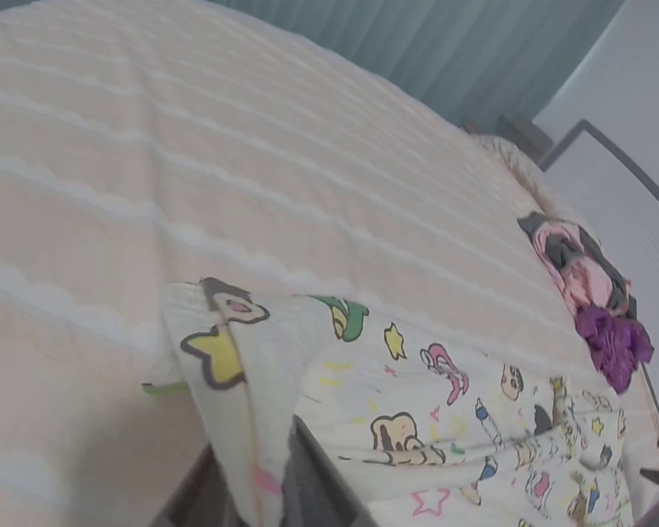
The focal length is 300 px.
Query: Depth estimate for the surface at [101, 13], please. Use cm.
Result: 35.2
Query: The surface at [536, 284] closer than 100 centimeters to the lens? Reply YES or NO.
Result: YES
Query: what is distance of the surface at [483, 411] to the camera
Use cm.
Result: 20.7
